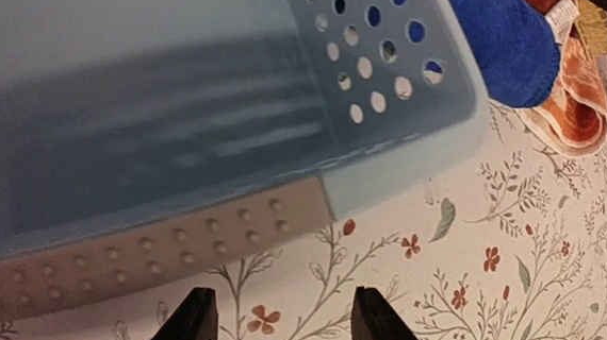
Turned upside down by a half turn, would the image show the perforated light blue plastic basket at <179, 41> in its left half?

no

After a quarter turn to the right, which edge would the dark blue towel at <511, 38> be closer to, the top or bottom?

bottom

Using clock directions with 12 straight ahead, is the dark blue towel at <511, 38> nearer 3 o'clock or 9 o'clock for someone in front of the camera facing it?

9 o'clock

